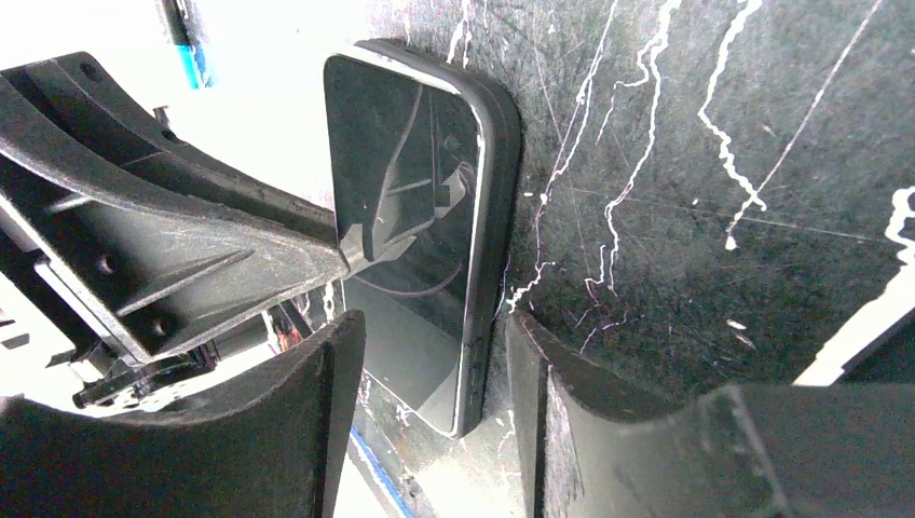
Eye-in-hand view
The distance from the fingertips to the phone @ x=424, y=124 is 59 millimeters.
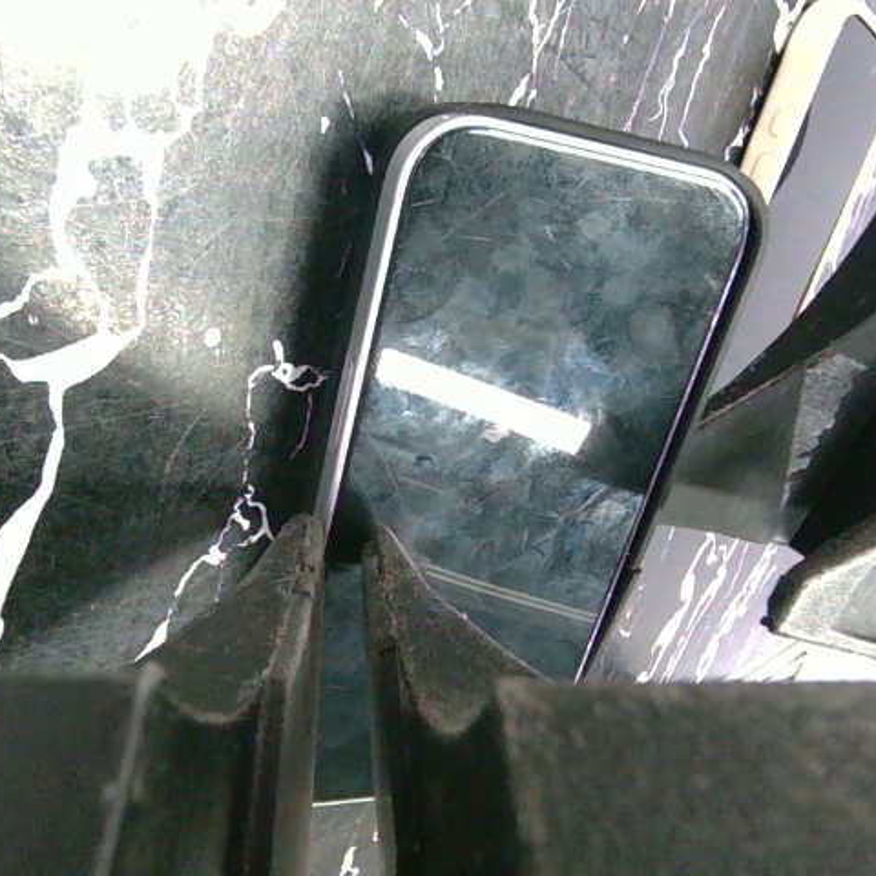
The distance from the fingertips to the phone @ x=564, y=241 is 67 millimeters.
